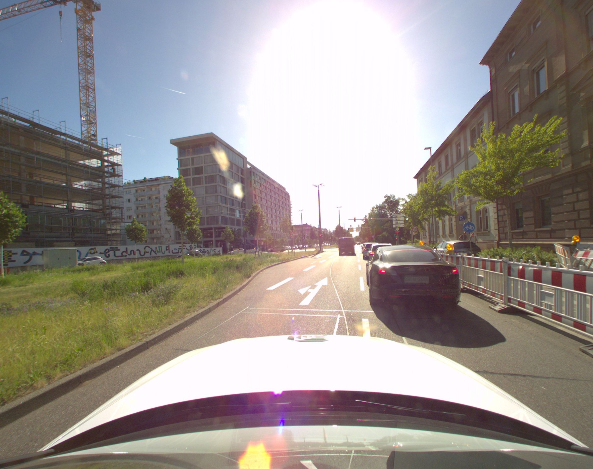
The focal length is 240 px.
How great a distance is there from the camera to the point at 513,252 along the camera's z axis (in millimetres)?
10765

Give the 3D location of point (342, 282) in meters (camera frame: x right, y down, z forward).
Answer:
(1.79, 1.84, 9.25)

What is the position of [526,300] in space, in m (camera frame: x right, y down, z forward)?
(4.37, 1.24, 4.45)

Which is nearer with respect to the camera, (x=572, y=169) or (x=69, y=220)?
(x=572, y=169)

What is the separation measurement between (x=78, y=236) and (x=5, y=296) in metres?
38.1

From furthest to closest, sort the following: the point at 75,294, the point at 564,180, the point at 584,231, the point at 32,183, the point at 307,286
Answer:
the point at 32,183 > the point at 564,180 > the point at 584,231 > the point at 75,294 > the point at 307,286

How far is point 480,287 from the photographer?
614 centimetres

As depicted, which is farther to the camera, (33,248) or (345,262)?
(33,248)

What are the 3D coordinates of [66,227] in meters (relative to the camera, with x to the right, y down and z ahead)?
(-35.39, -0.96, 38.94)

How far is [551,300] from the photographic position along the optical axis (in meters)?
3.87

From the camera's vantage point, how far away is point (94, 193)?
4327cm

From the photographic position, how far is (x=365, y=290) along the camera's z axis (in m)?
7.62

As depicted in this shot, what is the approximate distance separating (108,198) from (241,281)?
50.7m

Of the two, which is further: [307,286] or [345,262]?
[345,262]

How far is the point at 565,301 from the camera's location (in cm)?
363

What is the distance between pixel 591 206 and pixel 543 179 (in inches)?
132

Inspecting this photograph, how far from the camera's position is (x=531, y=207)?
48.2 ft

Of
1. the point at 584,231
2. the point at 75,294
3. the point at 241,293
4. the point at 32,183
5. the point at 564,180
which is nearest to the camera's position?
the point at 241,293

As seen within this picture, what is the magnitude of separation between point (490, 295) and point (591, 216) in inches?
415

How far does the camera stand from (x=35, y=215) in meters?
36.0

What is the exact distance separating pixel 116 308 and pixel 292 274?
8.10 metres

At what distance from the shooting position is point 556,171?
12.7 m

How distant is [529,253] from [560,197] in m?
5.57
